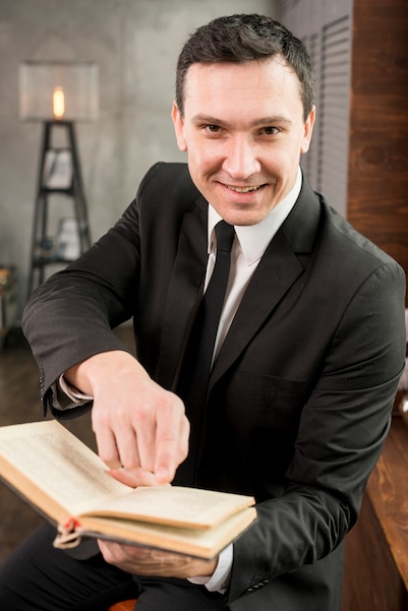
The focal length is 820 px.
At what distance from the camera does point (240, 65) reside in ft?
4.15

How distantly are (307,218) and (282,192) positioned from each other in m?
0.10

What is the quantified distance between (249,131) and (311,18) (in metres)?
2.26

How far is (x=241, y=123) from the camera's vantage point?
1273 millimetres

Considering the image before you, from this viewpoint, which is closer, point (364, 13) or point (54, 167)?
point (364, 13)

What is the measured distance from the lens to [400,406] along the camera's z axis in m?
2.39

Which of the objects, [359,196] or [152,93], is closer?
[359,196]

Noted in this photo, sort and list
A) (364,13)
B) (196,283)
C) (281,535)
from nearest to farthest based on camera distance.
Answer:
(281,535)
(196,283)
(364,13)

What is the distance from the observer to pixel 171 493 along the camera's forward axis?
1.07 meters

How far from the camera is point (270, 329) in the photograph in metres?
1.41

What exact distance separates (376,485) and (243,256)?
0.81 meters

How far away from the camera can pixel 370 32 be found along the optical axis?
2.30 meters

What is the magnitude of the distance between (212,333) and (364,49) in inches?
47.8

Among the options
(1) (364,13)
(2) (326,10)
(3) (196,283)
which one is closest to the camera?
(3) (196,283)

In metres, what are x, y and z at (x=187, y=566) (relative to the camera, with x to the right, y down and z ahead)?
(-0.02, 0.34, 1.08)

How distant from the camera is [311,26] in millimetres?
3322

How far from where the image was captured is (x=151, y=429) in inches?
43.4

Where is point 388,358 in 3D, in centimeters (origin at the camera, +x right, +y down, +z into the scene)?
(30, 9, 135)

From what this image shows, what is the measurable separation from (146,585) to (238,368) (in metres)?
0.42

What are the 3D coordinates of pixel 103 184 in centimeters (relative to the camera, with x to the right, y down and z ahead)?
(-70, -84, 572)

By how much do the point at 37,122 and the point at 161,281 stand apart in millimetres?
4306

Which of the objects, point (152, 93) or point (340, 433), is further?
point (152, 93)

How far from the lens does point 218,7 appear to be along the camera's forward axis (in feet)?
18.1
